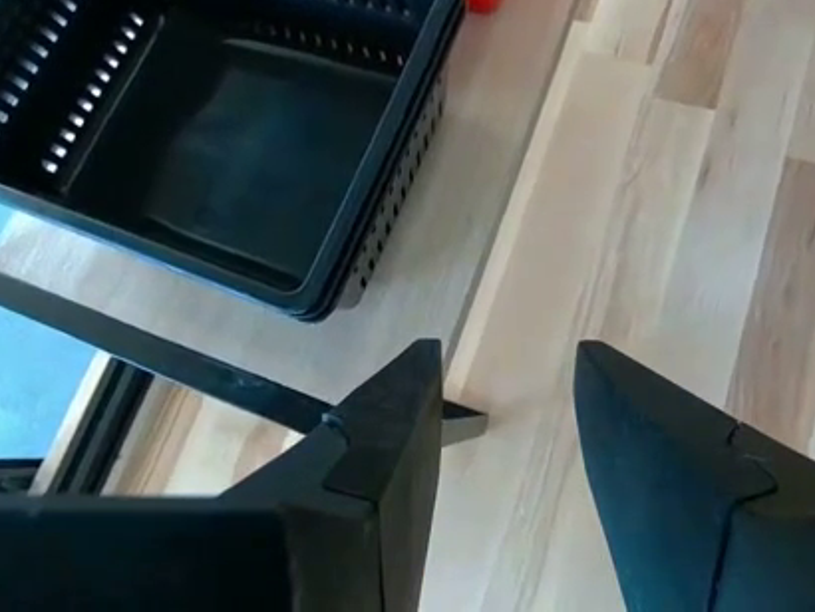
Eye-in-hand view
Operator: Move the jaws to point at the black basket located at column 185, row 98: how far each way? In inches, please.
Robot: 4.9 to the left, 1.1 up
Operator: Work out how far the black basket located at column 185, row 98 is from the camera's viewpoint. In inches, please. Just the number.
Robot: 10.3
